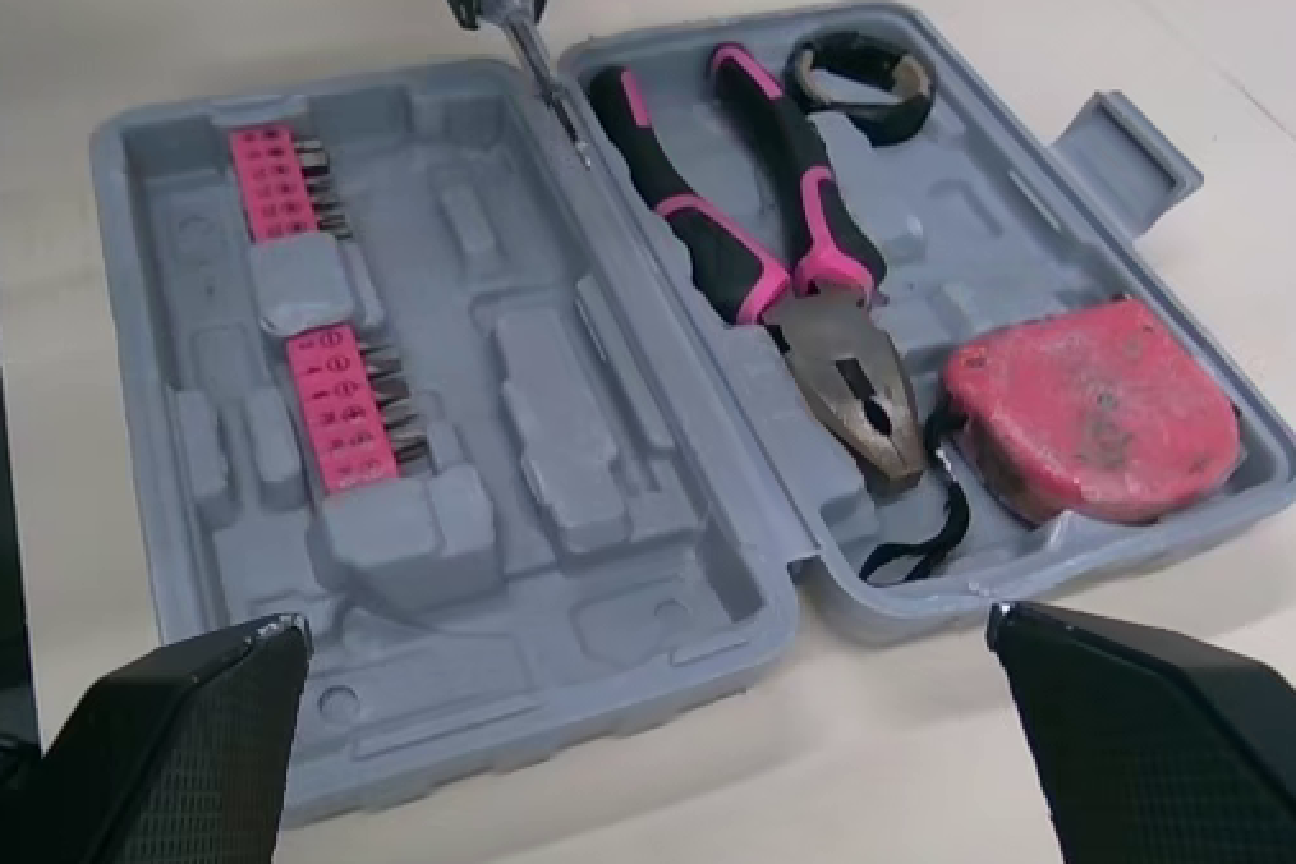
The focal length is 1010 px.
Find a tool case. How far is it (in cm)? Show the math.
Position in the image: (627, 492)
Edges: (137, 481), (1161, 285)
Span in the image = sqrt((1161 - 137)**2 + (481 - 285)**2) = 1043 px
Actual span ~ 24.9 cm
Distance from the camera = focal length * actual span / span in the image = 1010 * 24.9 / 1043 = 24.1 cm
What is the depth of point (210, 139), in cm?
27.3
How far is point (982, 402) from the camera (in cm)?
23.0
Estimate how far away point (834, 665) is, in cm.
21.5
